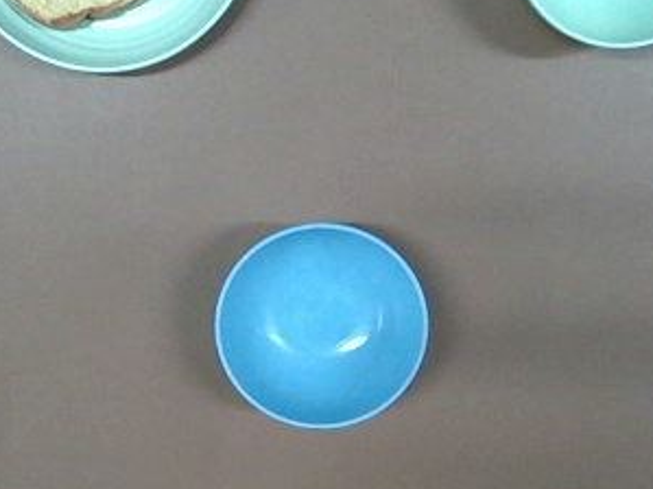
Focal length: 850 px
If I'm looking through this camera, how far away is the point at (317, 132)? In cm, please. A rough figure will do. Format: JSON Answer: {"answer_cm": 57}
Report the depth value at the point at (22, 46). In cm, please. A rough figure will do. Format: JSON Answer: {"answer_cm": 53}
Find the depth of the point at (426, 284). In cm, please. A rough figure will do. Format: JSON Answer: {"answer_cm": 59}
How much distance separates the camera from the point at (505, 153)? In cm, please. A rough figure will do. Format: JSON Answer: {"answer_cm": 58}
